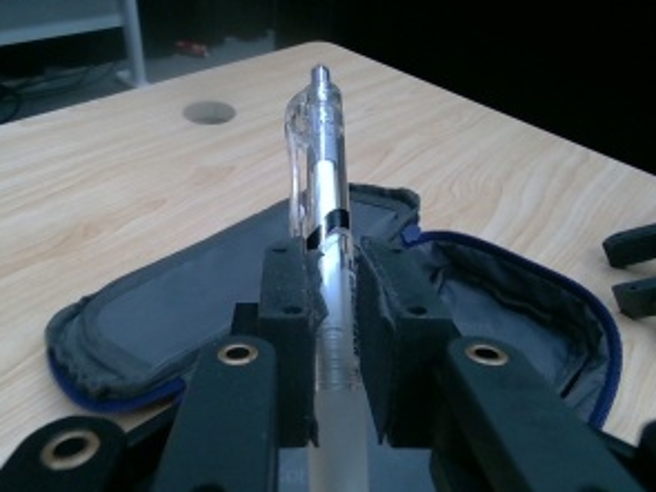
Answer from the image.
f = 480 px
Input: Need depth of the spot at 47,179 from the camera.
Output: Approximately 34.9 cm.
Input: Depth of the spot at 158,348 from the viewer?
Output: Roughly 21.4 cm from the viewpoint.
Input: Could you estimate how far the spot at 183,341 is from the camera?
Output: It's about 21.6 cm away.
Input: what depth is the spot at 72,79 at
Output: That's 186.4 cm.
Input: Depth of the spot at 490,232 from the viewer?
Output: It's 36.6 cm away.
